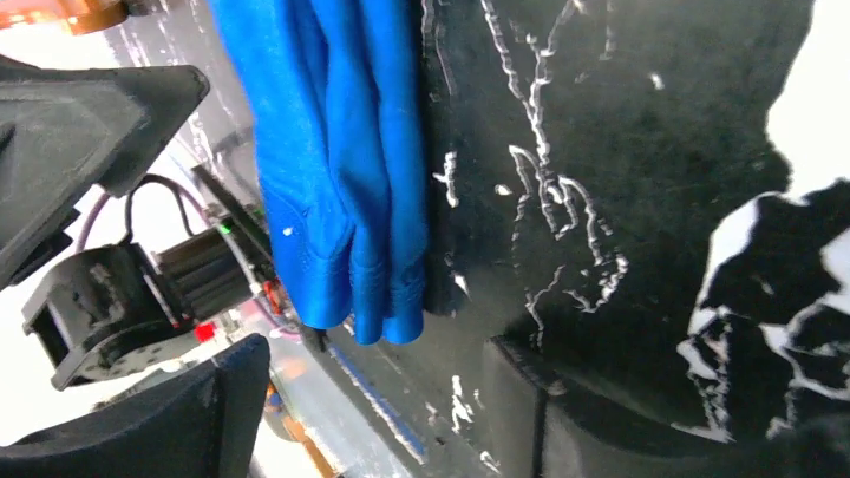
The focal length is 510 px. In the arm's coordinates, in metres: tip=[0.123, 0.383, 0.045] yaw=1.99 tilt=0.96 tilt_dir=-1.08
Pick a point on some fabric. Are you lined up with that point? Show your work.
Fabric: pixel (319, 48)
Where the gripper would land if it went straight down: (454, 296)
Offset right in the picture ≈ -0.034 m
Offset up in the picture ≈ 0.070 m
Picture right, in the arm's axes = (cos(yaw), sin(yaw)) = (cos(1.99), sin(1.99)) = (-0.407, 0.913)
Picture up, in the arm's axes = (-sin(yaw), cos(yaw)) = (-0.913, -0.407)
Move = offset right * picture right + offset up * picture up = -0.034 * (-0.407, 0.913) + 0.070 * (-0.913, -0.407) = (-0.050, -0.060) m
Goal = tip + move = (0.123, 0.383) + (-0.050, -0.060) = (0.073, 0.323) m
Length of the move = sqrt((-0.050)^2 + (-0.060)^2) = 0.078 m
Lined up (within 0.02 m)? 0.078 >= 0.02, so no
